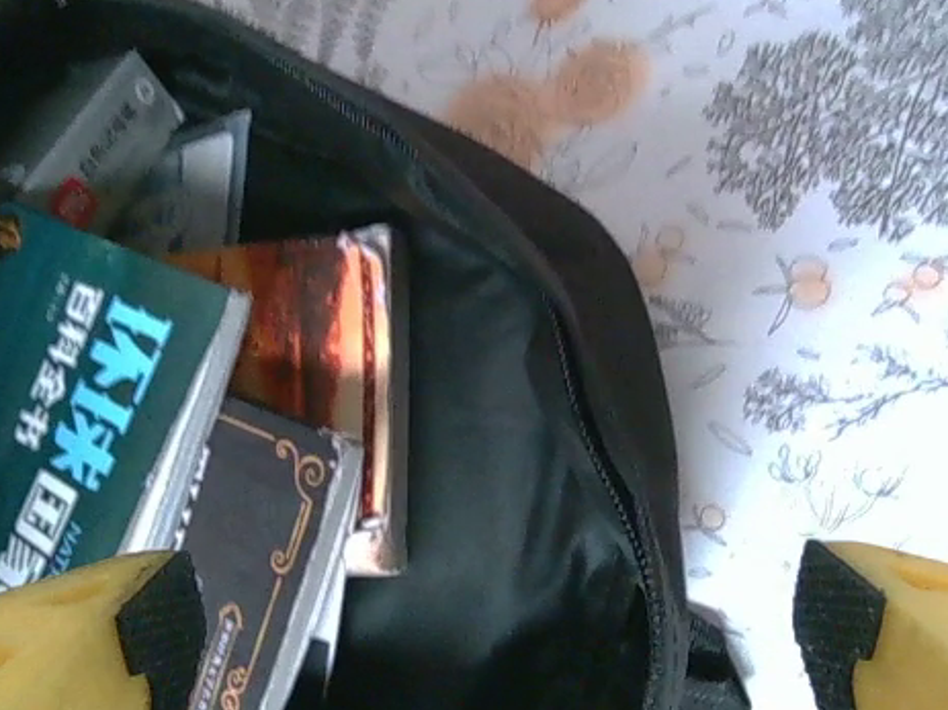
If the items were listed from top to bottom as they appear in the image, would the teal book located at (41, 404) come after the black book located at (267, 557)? no
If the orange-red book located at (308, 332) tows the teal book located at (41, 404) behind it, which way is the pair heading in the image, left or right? right
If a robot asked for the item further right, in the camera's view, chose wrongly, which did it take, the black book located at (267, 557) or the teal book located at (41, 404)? the teal book
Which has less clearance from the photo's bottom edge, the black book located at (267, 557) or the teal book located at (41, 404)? the black book
